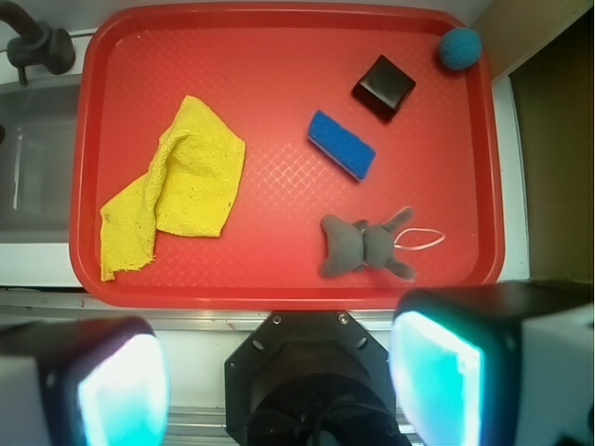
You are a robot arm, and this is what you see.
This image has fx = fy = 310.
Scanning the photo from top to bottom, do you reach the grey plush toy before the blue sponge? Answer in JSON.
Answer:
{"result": "no"}
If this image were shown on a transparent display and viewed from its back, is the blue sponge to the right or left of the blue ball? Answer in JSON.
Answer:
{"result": "right"}
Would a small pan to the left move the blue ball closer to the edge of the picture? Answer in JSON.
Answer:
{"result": "yes"}
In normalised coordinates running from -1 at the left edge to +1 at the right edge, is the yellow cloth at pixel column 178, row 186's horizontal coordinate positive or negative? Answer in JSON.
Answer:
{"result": "negative"}
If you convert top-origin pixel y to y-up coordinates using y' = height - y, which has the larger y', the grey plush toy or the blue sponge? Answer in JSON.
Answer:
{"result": "the blue sponge"}
